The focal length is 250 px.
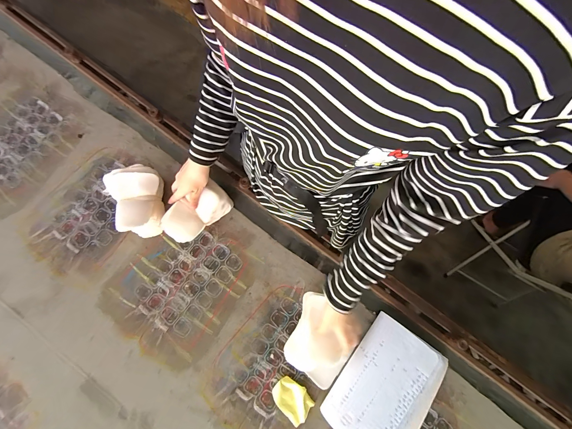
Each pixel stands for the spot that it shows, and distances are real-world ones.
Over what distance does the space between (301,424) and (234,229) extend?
46.0cm

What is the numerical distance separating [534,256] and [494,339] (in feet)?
1.970

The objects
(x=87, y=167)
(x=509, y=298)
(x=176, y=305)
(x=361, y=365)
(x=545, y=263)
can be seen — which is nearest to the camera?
(x=361, y=365)

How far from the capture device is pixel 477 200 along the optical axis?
298 mm

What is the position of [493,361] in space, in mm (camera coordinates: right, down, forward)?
(463, 330, 562)

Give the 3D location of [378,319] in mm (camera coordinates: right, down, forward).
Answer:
(213, 243, 582)

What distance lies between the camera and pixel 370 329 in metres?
0.580

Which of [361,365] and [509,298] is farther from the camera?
[509,298]

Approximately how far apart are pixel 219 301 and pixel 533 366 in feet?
5.215

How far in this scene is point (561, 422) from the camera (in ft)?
1.743

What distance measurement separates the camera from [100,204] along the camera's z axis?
2.118 ft

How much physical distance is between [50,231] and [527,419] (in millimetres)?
1205

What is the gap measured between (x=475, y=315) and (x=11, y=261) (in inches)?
75.43

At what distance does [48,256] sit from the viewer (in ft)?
2.008

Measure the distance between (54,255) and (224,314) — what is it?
0.443m

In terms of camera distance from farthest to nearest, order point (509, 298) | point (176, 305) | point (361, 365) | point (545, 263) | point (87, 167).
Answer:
point (509, 298) > point (545, 263) > point (87, 167) > point (176, 305) > point (361, 365)

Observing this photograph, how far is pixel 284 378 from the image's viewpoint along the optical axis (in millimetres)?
562

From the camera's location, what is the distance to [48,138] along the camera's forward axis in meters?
0.682

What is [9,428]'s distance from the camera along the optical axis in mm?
543

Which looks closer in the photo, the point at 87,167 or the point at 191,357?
the point at 191,357

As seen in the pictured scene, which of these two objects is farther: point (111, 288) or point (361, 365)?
point (111, 288)

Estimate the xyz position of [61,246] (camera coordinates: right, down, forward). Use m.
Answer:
(-0.557, 0.079, 0.625)

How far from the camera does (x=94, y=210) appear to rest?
25.27 inches
